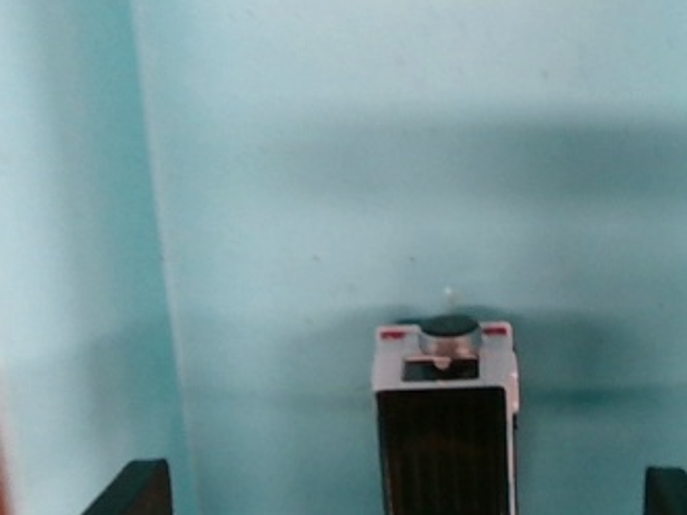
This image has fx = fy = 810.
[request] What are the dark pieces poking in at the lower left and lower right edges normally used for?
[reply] They look like gripper fingers, which are used for grasping and holding things.
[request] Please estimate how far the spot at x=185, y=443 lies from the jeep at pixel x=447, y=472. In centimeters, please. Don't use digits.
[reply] twelve centimetres
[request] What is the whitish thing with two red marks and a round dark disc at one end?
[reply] It looks like a toy jeep with a spare wheel on its back.
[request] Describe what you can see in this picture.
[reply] A pale object with a dark ribbed top, seen from above, looks like a toy vehicle and is partly cut off by the bottom edge. It is surrounded by plain light blue-green surfaces with soft shadows and a few small specks. Dark gripper tips show at the lower left and lower right.
